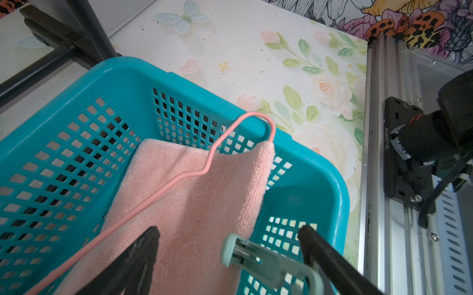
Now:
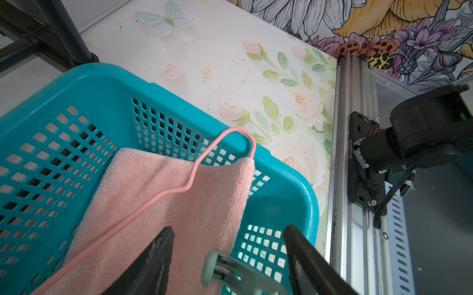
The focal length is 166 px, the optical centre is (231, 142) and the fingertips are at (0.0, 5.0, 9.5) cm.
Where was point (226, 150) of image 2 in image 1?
[244, 136]
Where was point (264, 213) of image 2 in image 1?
[287, 204]
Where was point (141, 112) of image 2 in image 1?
[161, 102]
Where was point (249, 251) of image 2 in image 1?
[271, 243]
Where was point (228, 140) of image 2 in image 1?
[246, 125]
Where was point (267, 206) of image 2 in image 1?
[290, 196]
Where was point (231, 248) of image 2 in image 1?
[250, 232]
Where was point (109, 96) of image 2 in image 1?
[132, 89]
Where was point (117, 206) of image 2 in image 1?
[141, 193]
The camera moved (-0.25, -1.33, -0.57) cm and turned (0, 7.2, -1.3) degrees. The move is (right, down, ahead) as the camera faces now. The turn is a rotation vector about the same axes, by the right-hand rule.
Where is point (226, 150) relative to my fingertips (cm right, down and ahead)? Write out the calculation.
Same point in image 1: (244, 136)
Lens distortion: small, but non-square pixels can throw off triangulation
Depth by eye ≈ 17.5 cm
Right of the camera ≈ -0.6 cm
Down from the camera ≈ 0.7 cm
Offset = (right, down, depth) - fingertips = (-0.6, 0.7, 17.5) - (0.0, 5.0, 9.5) = (-0.6, -4.3, 8.0) cm
Between the fingers? no
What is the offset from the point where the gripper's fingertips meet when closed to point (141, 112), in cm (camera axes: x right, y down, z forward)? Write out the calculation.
Same point in image 1: (161, 102)
Lens distortion: small
Without the rotation = (161, 102) rotated by (0, -7.2, 1.3) degrees = (136, 98)
Disparity in y = 98 - 112 = -14 px
Pixels from centre = 98 - 142 = -44 px
Depth = (focal length * move down - pixels from centre * move ahead) / disparity = (166 * (-1.33) - (-44) * (-0.57)) / (-14) = (-220.78 - 25.08) / (-14) = -245.86 / (-14) = 17.6 cm
Right of the camera ≈ -9.5 cm
Down from the camera ≈ -3.0 cm
Offset = (right, down, depth) - fingertips = (-9.5, -3.0, 17.6) - (0.0, 5.0, 9.5) = (-9.5, -8.0, 8.1) cm
Between the fingers? no
